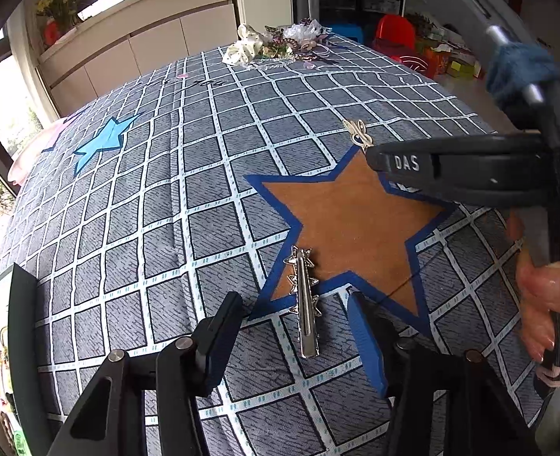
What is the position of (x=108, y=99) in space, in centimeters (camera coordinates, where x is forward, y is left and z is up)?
(36.2, 37.0, 27.4)

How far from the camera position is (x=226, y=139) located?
0.209 metres

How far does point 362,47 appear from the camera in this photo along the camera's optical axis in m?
0.376

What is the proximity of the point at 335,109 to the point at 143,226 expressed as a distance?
0.211 meters

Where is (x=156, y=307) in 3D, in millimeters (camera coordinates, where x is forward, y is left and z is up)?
(129, 77, -48)

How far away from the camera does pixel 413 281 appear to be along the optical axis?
124mm

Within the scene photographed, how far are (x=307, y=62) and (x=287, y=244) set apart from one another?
319 mm

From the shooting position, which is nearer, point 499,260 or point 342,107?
point 499,260

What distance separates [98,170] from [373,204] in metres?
0.289

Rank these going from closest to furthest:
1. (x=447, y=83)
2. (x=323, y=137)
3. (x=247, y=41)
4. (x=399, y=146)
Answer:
(x=399, y=146) < (x=323, y=137) < (x=247, y=41) < (x=447, y=83)

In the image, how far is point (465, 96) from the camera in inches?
53.05

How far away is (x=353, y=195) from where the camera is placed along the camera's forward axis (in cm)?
16.1

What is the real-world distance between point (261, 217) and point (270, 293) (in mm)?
51

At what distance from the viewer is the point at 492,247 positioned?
127 mm

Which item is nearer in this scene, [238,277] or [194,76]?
[238,277]

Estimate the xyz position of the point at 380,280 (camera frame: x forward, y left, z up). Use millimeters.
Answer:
(127, -58, -30)

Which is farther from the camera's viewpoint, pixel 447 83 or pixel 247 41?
pixel 447 83

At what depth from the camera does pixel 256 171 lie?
17.9 cm

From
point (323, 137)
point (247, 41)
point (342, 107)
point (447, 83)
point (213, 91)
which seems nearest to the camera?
point (323, 137)

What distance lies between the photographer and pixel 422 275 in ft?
0.411

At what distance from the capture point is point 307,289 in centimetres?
12.4

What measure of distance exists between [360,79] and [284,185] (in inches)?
8.95

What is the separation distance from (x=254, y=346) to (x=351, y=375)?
0.053m
